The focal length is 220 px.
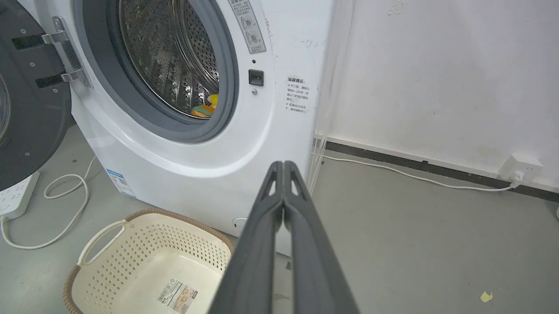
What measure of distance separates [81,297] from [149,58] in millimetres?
533

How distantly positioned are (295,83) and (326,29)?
0.229ft

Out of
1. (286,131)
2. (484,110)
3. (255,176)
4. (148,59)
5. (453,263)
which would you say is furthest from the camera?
(484,110)

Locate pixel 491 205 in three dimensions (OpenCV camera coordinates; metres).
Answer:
(0.749, 0.177, 0.716)

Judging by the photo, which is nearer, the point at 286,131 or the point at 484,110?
the point at 286,131

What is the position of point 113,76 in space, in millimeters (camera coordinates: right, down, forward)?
(-346, -165, 442)

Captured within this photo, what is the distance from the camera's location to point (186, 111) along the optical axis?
557 millimetres

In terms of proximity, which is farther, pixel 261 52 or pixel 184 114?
pixel 184 114

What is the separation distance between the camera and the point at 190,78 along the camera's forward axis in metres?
0.604

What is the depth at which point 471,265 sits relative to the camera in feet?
1.860

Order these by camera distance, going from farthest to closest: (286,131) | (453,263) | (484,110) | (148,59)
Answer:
(484,110)
(453,263)
(148,59)
(286,131)

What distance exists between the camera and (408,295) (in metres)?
0.516

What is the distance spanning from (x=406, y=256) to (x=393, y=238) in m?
0.057

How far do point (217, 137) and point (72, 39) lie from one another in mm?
340

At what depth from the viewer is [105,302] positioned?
45.2 centimetres

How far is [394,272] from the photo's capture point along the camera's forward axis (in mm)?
558

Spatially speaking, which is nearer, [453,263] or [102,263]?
[102,263]

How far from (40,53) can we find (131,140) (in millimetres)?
226

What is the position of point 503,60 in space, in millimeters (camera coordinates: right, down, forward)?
(643, -269, 573)

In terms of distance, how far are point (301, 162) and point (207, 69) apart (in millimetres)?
443

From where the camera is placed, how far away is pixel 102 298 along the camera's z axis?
445 mm

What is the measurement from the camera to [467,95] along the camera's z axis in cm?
65.3

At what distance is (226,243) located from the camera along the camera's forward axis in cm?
45.3
